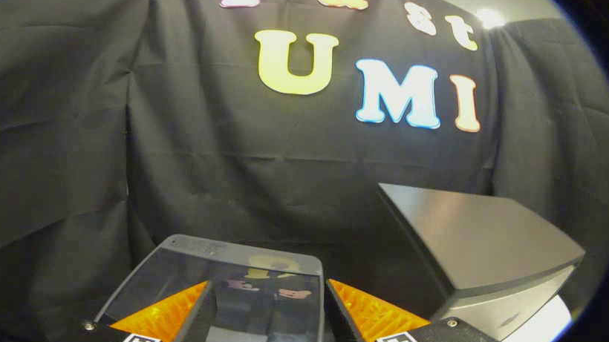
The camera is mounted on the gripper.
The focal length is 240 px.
| distance from camera to the surface at (380, 241) | 0.384 meters |
| nearer of the surface at (445, 274) and the surface at (280, 282) | The surface at (445, 274) |
| further back: the surface at (145, 202) or the surface at (229, 318) | The surface at (145, 202) |
| estimated 3D distance, the surface at (380, 241) to the surface at (280, 282) | 0.210 meters |
| depth at the surface at (94, 274) | 0.525 meters |
| line length the surface at (94, 274) to the surface at (145, 202) | 0.379 meters |
| camera range to the surface at (443, 240) | 0.243 meters |
| the surface at (229, 318)–the surface at (445, 274) distance | 0.353 meters |
